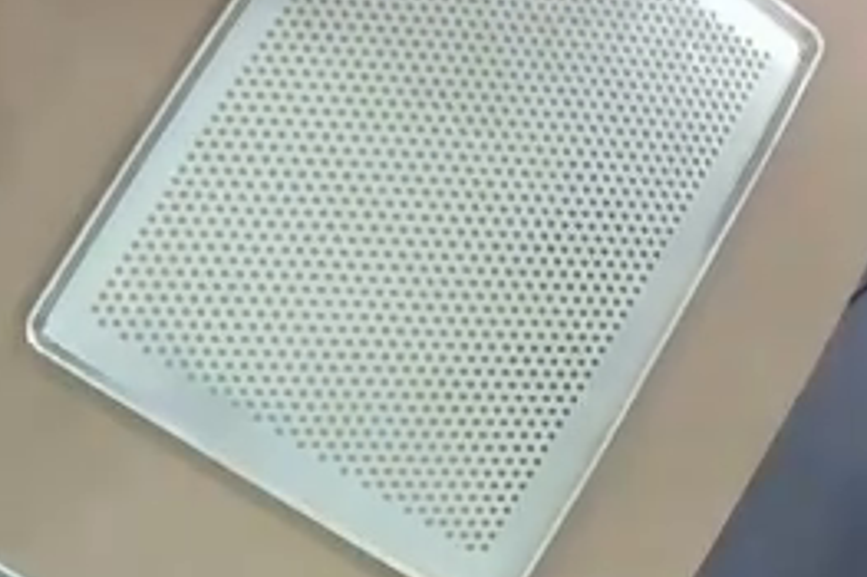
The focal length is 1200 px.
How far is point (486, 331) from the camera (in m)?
0.66
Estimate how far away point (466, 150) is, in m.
0.65
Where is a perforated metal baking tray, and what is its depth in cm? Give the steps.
Location: (446, 179)
Edges: (207, 36), (672, 331)
Apparent span = √((672 - 207)² + (331 - 36)²) = 551 px
Real span ≈ 30.9 cm
Distance from the camera = focal length · real span / apparent span = 1200 · 30.9 / 551 = 67.3 cm
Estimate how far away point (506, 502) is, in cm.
65.8
